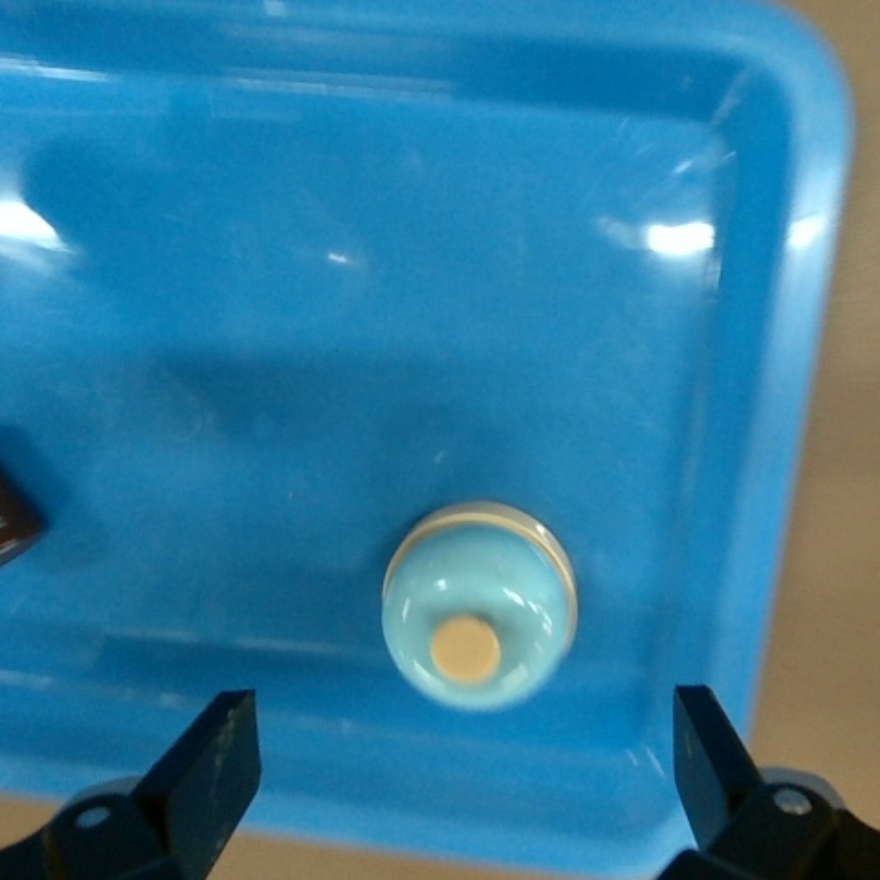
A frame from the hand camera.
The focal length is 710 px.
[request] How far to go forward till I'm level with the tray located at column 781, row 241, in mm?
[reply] The forward offset of the tray located at column 781, row 241 from the gripper's fingertips along the tool axis is 38 mm.
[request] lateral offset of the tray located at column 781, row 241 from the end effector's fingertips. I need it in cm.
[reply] The arm's lateral step to align the jaws with the tray located at column 781, row 241 is 8.4 cm right.
